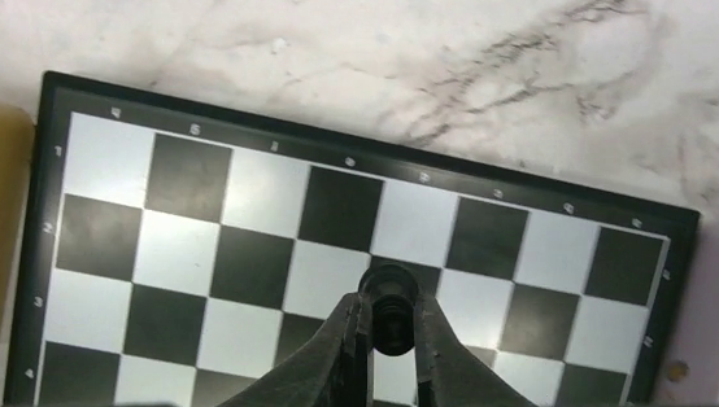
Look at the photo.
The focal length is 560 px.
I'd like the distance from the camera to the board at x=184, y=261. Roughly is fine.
24 centimetres

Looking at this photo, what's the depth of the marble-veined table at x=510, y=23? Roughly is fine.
25 centimetres

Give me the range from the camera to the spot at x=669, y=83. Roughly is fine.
25 centimetres

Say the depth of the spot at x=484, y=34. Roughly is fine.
25 centimetres

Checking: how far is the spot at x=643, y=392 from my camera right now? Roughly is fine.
24 centimetres

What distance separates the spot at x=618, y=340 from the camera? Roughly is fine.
24 centimetres

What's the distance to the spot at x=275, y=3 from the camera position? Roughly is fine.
25 centimetres

